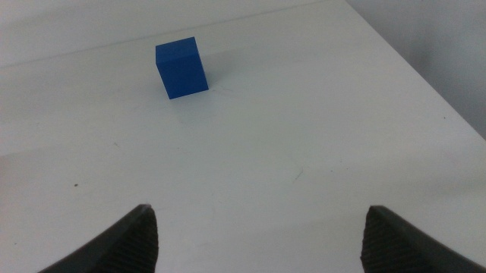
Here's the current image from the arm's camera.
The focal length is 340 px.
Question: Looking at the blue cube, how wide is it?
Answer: Best guess: 5.2 centimetres.

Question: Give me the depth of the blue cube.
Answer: Estimated at 41.1 centimetres.

